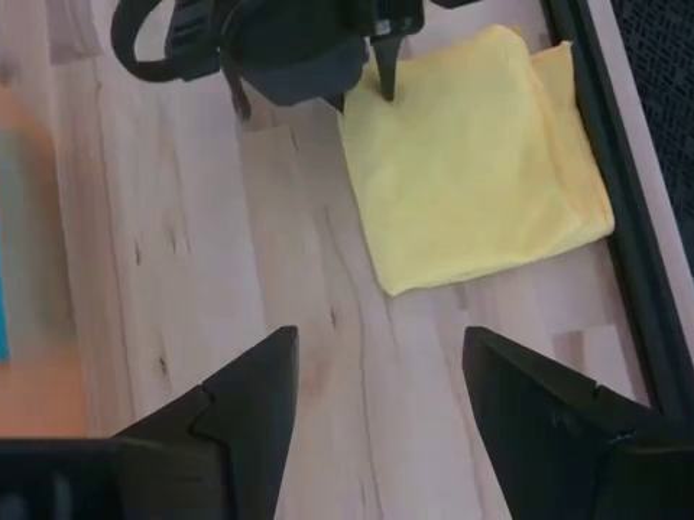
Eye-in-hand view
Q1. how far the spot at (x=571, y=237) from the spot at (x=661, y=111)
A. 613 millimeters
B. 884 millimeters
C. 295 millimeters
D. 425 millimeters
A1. D

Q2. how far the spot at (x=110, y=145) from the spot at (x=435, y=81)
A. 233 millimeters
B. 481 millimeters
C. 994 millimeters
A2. A

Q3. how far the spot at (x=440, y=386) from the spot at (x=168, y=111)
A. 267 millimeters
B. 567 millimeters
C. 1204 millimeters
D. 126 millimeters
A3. A

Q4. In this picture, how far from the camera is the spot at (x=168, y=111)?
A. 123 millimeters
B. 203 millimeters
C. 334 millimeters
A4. C

